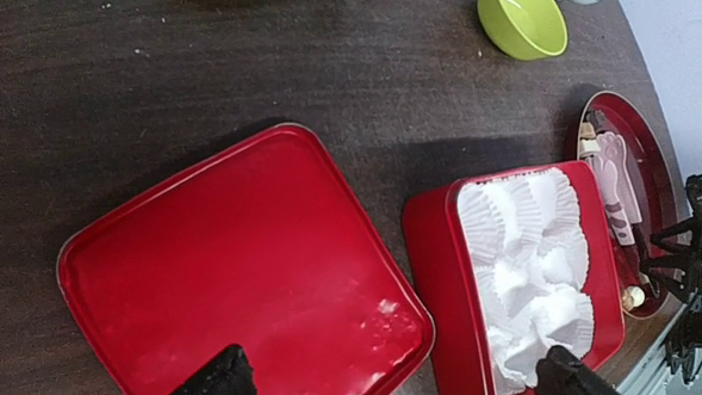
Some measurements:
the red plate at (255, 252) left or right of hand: Left
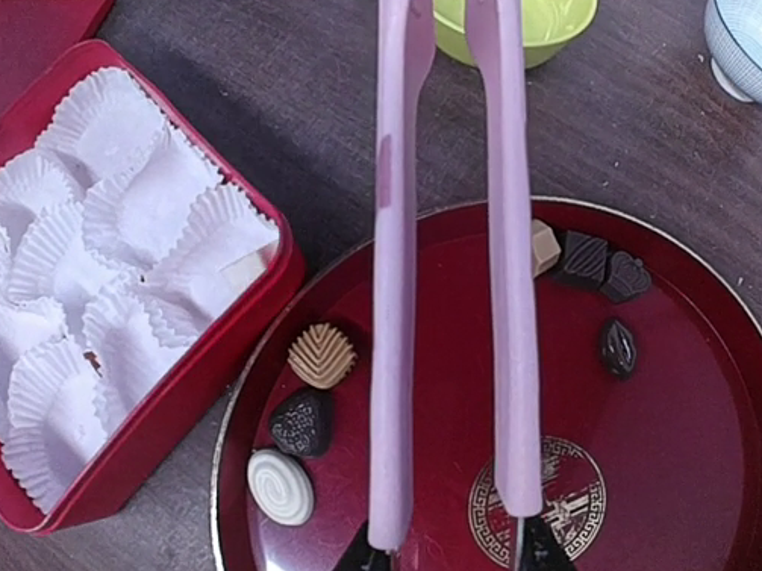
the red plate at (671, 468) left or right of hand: Right
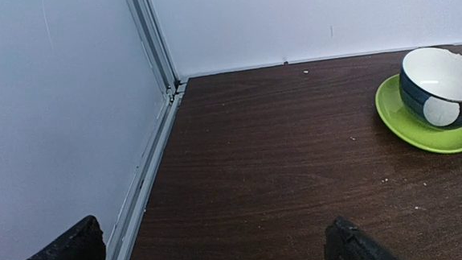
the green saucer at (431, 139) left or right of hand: Right
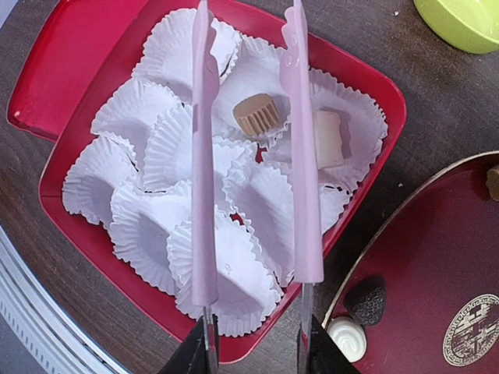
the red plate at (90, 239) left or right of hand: Left
